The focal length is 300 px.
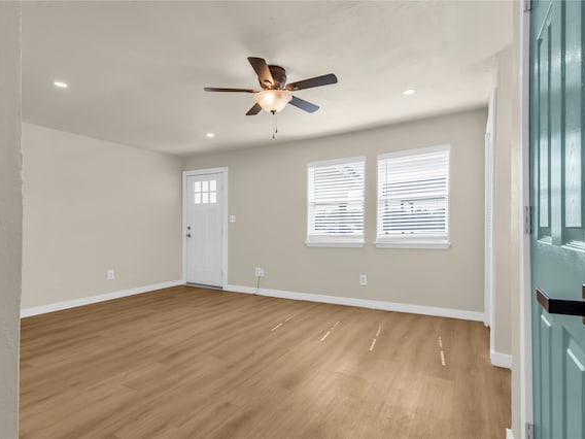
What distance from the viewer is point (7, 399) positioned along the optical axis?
1.45 feet

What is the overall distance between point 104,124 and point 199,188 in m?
2.05

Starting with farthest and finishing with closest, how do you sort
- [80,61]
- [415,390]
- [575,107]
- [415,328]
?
[415,328]
[80,61]
[415,390]
[575,107]

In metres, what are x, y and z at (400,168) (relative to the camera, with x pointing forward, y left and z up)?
(4.04, -1.43, 0.68)

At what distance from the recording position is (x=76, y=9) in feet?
6.16

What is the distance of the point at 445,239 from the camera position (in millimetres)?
3778

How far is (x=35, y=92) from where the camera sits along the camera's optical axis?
9.96ft

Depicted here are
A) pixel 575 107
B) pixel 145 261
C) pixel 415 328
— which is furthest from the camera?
pixel 145 261

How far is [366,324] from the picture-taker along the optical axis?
11.5ft

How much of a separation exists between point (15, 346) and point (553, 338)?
120cm

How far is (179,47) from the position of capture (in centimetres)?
228

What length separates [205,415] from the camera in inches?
70.7

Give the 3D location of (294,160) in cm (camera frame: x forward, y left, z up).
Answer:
(486, -3, 95)

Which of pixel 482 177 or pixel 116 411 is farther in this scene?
pixel 482 177

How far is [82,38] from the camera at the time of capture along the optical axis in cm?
216

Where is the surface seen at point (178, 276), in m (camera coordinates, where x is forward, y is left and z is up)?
(5.89, 2.20, -1.11)

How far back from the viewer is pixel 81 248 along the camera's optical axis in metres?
4.46

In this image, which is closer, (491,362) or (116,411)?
(116,411)

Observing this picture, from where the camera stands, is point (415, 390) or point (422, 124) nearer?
point (415, 390)

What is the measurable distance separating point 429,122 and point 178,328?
153 inches

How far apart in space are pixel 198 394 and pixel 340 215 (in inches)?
121

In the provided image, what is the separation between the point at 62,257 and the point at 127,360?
257cm

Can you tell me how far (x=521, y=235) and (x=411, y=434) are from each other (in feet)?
4.09
